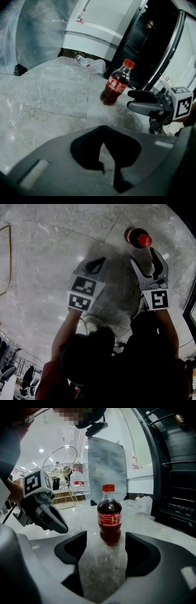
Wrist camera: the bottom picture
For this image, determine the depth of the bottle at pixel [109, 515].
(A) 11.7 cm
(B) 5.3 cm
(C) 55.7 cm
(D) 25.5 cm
A

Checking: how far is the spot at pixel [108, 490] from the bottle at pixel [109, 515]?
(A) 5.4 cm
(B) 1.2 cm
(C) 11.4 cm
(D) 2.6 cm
A

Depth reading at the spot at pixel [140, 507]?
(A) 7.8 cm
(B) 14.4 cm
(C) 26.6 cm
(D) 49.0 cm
C

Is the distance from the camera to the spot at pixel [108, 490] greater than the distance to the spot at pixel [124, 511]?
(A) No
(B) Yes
A

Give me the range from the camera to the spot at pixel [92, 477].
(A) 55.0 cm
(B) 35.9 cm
A

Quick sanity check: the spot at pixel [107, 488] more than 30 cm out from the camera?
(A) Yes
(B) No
B

